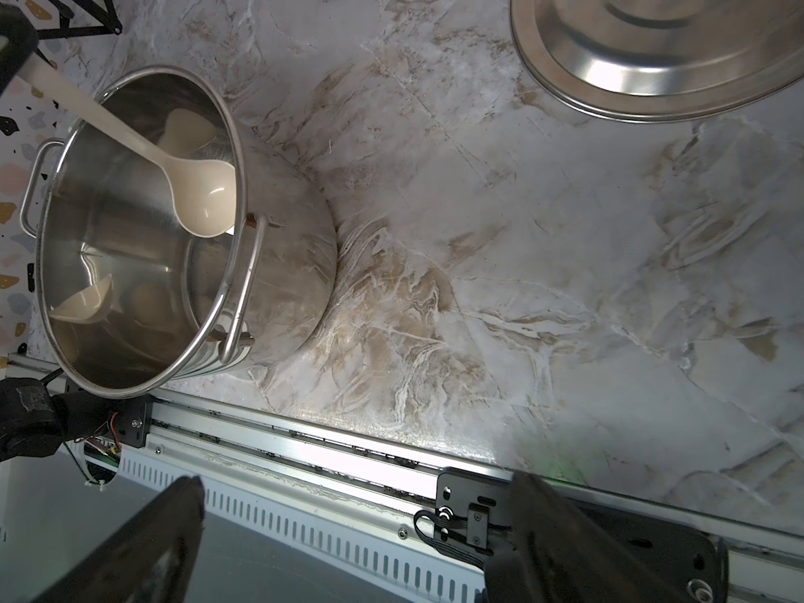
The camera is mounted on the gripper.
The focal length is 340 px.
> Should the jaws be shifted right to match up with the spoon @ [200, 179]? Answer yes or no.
No.
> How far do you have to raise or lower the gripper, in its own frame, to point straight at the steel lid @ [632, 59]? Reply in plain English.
The TCP, moving up or down in the gripper frame to center on the steel lid @ [632, 59], needs to go 130 mm up.
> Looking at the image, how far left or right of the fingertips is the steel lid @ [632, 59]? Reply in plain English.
Laterally, the steel lid @ [632, 59] lies away from the gripper tips by 227 mm to the right.
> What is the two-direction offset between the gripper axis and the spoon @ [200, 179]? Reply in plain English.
The alignment correction needed for the spoon @ [200, 179] in gripper coordinates is 163 mm to the left and 38 mm up.
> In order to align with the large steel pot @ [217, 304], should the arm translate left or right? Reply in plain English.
With the gripper as reference, the large steel pot @ [217, 304] sits to the left.
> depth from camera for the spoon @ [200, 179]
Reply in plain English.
The camera sees the spoon @ [200, 179] at a depth of 340 mm.
